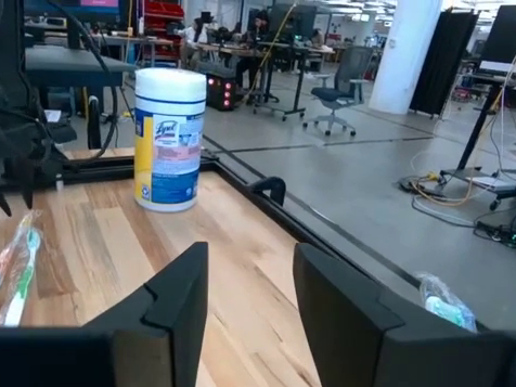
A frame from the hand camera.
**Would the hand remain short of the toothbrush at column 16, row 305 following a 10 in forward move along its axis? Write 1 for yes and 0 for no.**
0

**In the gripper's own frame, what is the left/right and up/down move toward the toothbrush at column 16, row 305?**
left: 8.6 in / down: 6.9 in

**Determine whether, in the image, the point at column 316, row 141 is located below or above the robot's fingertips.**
above

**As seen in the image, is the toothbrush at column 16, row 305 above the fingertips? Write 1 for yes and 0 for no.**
0

